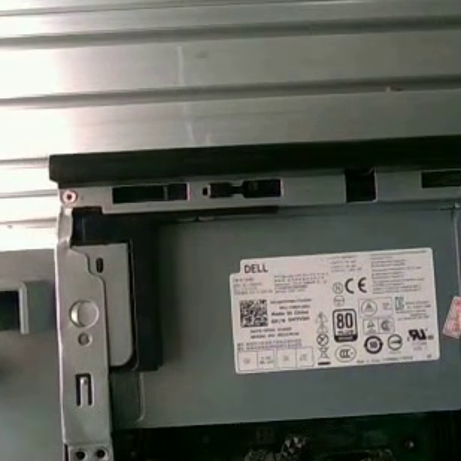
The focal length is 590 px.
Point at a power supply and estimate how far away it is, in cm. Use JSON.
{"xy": [315, 312], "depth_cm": 22.2}
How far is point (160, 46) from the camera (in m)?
0.38
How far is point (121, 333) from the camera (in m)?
0.21
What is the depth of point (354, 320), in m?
0.22
